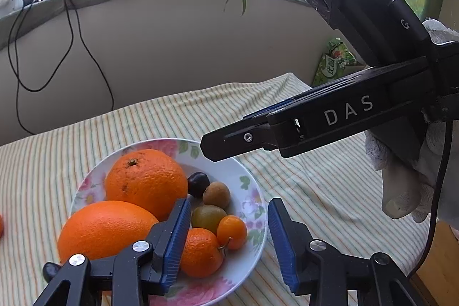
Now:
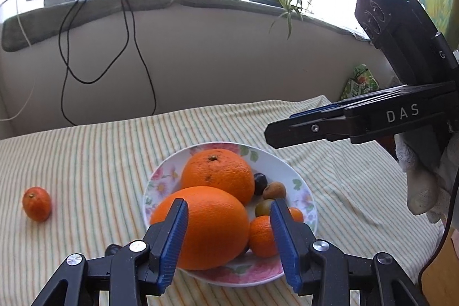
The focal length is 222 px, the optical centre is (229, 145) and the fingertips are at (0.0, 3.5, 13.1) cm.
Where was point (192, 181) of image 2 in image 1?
[110, 191]
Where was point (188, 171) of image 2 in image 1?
[109, 180]
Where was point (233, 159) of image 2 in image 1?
[155, 162]
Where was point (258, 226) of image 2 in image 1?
[189, 242]
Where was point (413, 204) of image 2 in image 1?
[390, 207]
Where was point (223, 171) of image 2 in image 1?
[140, 178]
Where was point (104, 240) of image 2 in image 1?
[45, 256]
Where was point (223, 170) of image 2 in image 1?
[140, 177]
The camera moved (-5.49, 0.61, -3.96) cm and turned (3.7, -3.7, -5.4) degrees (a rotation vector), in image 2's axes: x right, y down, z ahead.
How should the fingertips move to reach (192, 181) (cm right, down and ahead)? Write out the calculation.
Match in image 1: (110, 191)
Lens distortion: too large to triangulate
Depth by eye ≈ 20.3 cm
Right of the camera = (x − centre x) × depth ÷ focal length = (192 − 229) × 20.3 ÷ 222 = -3.4 cm
Down from the camera = (y − centre y) × depth ÷ focal length = (181 − 145) × 20.3 ÷ 222 = 3.3 cm
Offset = (right, down, depth) − fingertips = (-3.4, 3.3, 20.3) − (0.0, 3.5, 13.1) = (-3.4, -0.2, 7.2) cm
Between the fingers? no
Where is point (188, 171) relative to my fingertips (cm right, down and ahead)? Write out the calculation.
Match in image 1: (109, 180)
Lens distortion: too large to triangulate
Depth by eye ≈ 21.0 cm
Right of the camera = (x − centre x) × depth ÷ focal length = (188 − 229) × 21.0 ÷ 222 = -3.9 cm
Down from the camera = (y − centre y) × depth ÷ focal length = (171 − 145) × 21.0 ÷ 222 = 2.5 cm
Offset = (right, down, depth) − fingertips = (-3.9, 2.5, 21.0) − (0.0, 3.5, 13.1) = (-3.9, -1.0, 7.9) cm
Between the fingers? no
